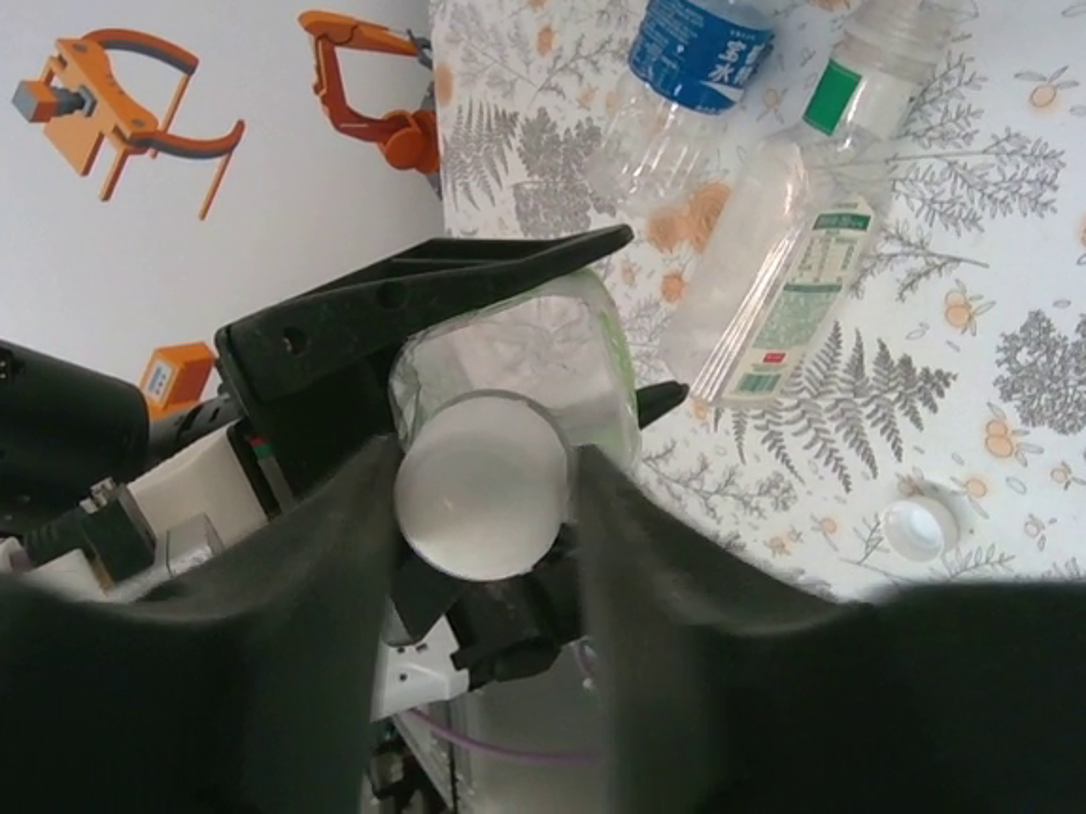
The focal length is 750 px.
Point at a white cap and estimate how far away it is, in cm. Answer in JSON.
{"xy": [482, 484], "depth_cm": 13.6}
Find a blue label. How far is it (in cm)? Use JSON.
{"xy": [703, 40], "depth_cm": 36.1}
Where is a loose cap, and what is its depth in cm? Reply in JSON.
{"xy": [922, 524], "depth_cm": 34.9}
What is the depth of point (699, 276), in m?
0.409
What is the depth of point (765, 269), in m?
0.351
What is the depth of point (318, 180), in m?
0.759
